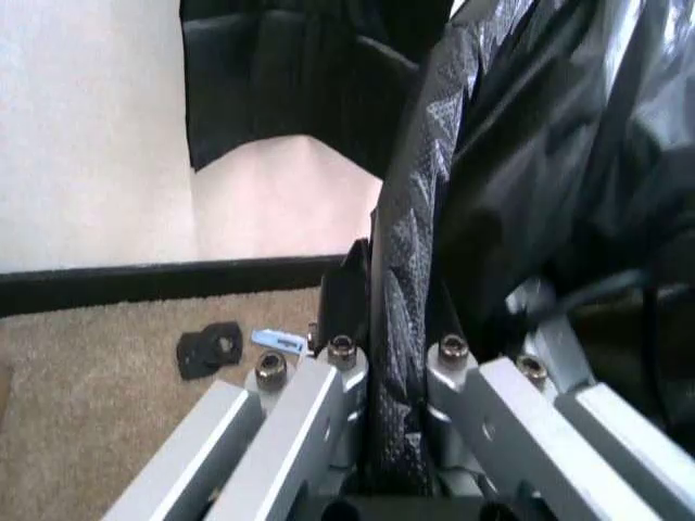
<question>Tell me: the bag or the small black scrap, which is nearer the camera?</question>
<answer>The bag</answer>
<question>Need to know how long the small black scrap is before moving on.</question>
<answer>0.091 m</answer>
